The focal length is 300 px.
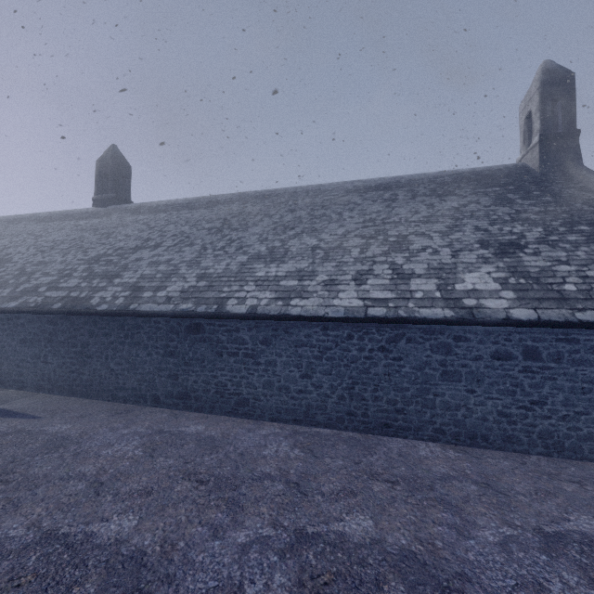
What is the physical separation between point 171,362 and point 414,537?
24.1 feet

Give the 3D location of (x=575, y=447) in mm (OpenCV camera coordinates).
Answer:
(5755, 3112, 6129)

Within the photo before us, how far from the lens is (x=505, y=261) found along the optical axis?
7828 mm

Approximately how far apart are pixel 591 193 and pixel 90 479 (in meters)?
15.2

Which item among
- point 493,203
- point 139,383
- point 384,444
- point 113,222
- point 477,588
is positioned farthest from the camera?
point 113,222

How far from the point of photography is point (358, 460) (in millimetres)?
5969

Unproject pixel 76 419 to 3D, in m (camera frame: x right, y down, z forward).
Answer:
(-5.89, 3.26, 7.94)

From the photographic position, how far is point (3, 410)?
848 cm

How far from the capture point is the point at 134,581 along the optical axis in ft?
10.8

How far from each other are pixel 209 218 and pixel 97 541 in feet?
40.6

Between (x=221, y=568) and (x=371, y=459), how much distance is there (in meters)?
3.50

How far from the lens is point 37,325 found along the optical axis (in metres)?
10.4

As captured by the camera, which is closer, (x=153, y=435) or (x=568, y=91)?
(x=153, y=435)

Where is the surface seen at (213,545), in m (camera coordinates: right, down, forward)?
(-1.06, 3.17, 3.80)

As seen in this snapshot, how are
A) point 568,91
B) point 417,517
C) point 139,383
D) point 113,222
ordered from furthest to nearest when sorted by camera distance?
1. point 113,222
2. point 568,91
3. point 139,383
4. point 417,517

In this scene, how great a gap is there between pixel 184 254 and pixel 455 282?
30.3 feet

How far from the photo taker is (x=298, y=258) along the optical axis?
9.71 meters

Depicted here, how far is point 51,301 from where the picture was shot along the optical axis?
10445mm

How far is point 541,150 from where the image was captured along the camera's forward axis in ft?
37.1

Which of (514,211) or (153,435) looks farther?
(514,211)

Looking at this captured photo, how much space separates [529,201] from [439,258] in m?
4.42

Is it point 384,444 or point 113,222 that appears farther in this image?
point 113,222

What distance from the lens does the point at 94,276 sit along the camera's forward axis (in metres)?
11.3
